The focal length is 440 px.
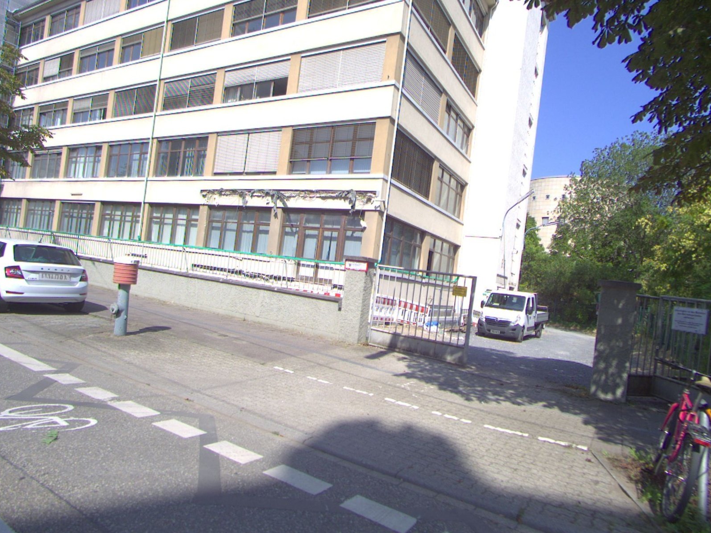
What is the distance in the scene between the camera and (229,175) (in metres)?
25.9

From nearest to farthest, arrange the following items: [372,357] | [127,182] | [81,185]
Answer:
[372,357]
[127,182]
[81,185]

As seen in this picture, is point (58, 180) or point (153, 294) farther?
point (58, 180)

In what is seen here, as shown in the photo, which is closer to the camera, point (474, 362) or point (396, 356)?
point (396, 356)

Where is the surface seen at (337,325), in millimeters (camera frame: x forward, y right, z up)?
(9977, -392, -1305)

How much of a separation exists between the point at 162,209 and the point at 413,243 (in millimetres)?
16664

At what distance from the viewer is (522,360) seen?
437 inches

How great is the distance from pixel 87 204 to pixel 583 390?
36.2 meters

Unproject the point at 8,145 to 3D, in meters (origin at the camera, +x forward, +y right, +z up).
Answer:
(14.00, -10.80, 3.61)

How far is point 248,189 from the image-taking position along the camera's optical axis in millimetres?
24680

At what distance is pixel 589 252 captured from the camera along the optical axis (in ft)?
157

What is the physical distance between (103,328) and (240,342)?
267 centimetres

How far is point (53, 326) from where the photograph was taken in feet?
27.2

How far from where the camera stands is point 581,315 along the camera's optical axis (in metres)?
37.5

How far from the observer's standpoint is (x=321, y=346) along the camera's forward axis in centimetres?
909

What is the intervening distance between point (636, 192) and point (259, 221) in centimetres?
2088

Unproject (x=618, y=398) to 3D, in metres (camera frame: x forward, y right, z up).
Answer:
(7.01, 4.29, -2.07)

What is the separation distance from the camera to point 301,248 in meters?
22.7

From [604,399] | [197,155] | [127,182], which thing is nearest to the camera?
[604,399]

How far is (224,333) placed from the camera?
9430 millimetres

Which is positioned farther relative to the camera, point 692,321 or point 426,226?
point 426,226

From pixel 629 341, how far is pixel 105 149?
35.7m

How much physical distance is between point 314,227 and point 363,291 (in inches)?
513
